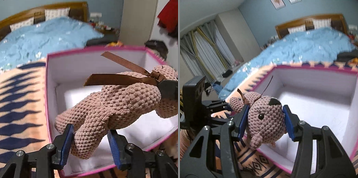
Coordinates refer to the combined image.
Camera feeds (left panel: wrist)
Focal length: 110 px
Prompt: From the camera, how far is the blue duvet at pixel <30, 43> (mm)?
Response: 769 mm

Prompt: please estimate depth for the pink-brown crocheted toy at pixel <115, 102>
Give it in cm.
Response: 9.2 cm

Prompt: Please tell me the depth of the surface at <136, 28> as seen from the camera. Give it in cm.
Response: 164.5 cm

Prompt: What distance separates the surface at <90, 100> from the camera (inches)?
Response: 4.4 in

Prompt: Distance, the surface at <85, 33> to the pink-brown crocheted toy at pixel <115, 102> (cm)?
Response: 115.9 cm

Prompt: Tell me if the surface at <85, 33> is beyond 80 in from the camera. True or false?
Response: false

